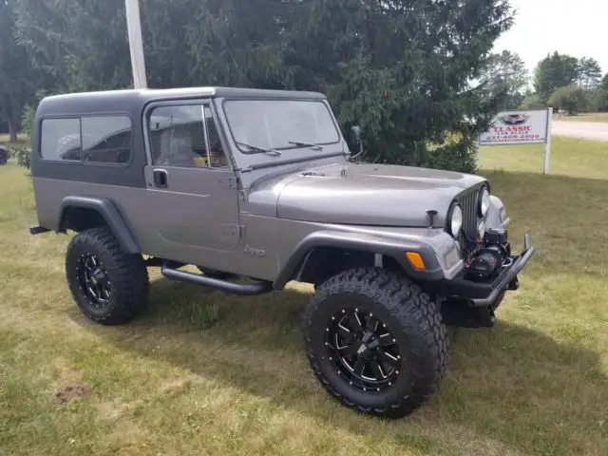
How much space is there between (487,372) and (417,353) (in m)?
1.06

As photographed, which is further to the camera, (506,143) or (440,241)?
(506,143)

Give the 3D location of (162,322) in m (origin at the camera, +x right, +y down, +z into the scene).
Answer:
(-1.30, 0.87, 4.61)

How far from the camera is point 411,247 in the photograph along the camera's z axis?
279 centimetres

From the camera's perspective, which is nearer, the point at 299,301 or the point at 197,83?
the point at 299,301

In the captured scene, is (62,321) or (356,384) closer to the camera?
(356,384)

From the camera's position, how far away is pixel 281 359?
3904 mm

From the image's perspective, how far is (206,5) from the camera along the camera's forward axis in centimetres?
856

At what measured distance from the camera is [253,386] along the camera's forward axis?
3.53 m

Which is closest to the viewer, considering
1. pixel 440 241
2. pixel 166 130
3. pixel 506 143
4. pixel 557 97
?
pixel 440 241

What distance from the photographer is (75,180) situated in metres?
4.49

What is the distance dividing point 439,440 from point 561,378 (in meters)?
1.19

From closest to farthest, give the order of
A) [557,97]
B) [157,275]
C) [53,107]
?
[53,107] → [157,275] → [557,97]

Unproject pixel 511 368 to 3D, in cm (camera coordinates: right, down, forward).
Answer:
(153, 103, 367)

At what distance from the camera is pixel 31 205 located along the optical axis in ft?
34.9

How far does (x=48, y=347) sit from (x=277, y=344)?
1893mm

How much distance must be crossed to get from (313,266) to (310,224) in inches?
12.4

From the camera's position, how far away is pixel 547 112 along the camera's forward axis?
1256 cm

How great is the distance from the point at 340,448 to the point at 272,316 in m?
1.92

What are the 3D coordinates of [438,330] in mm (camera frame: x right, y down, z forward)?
(790, 600, 2930)

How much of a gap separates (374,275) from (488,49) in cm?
809

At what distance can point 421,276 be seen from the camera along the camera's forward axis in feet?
9.20

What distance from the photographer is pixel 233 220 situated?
11.7 feet
